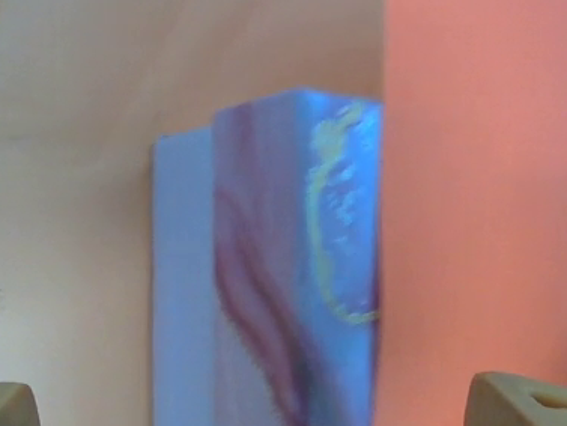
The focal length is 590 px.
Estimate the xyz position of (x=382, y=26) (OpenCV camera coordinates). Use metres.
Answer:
(0.035, -0.066, 0.208)

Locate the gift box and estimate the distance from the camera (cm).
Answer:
(286, 328), 10.6 cm

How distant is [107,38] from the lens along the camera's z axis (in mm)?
150

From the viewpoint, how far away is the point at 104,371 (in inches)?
5.91

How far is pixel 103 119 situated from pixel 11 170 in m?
0.027

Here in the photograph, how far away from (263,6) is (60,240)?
9.3 cm

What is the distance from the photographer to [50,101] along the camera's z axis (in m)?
0.141

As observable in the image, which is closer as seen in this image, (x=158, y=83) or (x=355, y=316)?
(x=355, y=316)

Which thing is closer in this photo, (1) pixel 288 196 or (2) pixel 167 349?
(1) pixel 288 196

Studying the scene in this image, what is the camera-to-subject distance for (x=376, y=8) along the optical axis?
0.207m

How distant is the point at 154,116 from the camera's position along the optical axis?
0.158m

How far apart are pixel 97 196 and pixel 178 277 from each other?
30 millimetres

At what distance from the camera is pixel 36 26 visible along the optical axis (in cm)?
13.9

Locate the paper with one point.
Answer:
(534, 131)

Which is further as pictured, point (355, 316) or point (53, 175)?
point (53, 175)

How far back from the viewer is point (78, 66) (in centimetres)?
14.5

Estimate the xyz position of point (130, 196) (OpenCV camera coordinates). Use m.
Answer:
(-0.041, -0.004, 0.154)

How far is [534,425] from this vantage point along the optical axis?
0.076 metres

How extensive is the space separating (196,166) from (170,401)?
6.0cm
